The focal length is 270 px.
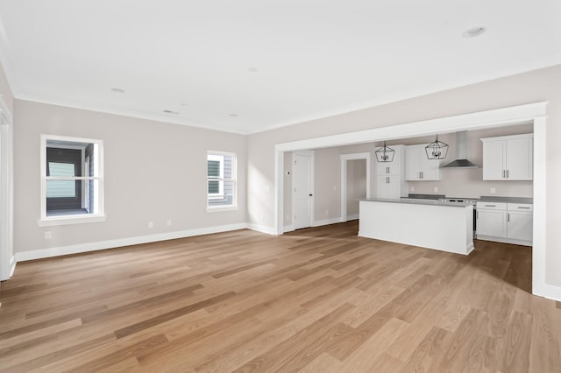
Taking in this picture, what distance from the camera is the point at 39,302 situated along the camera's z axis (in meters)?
2.93

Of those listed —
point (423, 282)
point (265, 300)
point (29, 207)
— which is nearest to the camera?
point (265, 300)

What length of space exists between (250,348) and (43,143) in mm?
4801

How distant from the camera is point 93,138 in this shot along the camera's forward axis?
4992mm

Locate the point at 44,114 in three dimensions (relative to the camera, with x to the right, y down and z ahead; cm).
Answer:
(-392, -120, 451)

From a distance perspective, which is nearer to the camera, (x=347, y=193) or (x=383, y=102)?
(x=383, y=102)

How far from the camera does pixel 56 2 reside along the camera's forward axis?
212 centimetres

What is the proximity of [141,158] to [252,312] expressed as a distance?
422cm

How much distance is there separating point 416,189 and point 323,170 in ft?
8.78

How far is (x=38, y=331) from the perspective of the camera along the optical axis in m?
2.37

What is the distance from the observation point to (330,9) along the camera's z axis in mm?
2203

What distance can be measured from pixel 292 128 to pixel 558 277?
189 inches

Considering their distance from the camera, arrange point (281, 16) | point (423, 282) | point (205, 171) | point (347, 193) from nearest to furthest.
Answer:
point (281, 16)
point (423, 282)
point (205, 171)
point (347, 193)

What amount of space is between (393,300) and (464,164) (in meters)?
4.95

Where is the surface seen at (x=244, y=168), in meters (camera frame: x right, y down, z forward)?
(-0.98, -0.48, 7.30)

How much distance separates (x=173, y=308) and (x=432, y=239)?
4.70 metres

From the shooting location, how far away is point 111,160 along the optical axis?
17.0 feet

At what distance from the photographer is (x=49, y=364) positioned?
194 centimetres

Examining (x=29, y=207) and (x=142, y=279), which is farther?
(x=29, y=207)

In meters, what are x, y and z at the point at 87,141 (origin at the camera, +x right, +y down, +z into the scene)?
(-3.49, -0.82, 4.92)

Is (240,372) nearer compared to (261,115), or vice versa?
(240,372)

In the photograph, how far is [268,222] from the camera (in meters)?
6.79

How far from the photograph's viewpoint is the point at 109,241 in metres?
5.19
